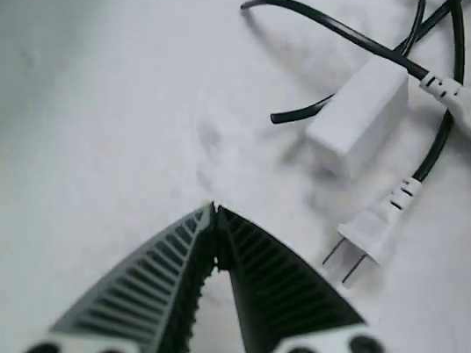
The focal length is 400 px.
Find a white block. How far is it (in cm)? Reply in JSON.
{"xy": [357, 116], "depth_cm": 14.0}
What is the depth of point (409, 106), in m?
0.162
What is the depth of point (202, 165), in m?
0.189
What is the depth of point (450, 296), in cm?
14.3
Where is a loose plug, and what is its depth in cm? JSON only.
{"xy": [373, 232], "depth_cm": 15.0}
